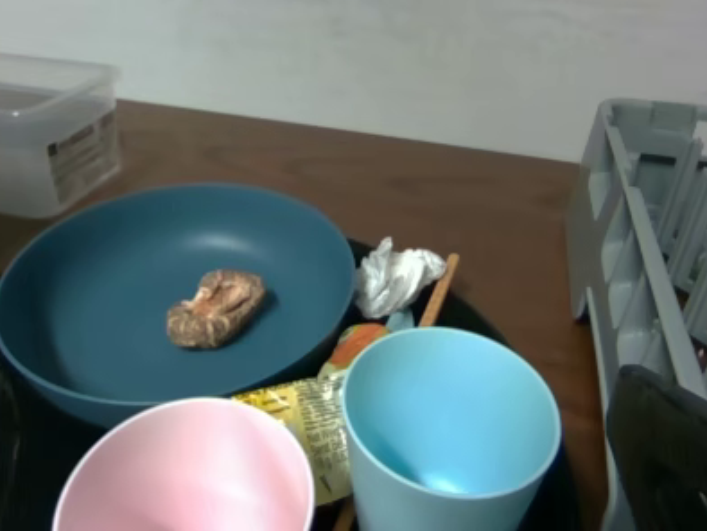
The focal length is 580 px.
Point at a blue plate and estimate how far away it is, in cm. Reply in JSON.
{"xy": [92, 282], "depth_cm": 38.0}
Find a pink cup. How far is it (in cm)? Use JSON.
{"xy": [200, 465], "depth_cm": 21.2}
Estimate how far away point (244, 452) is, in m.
0.210
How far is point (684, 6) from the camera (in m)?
0.489
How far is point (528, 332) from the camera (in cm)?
36.7
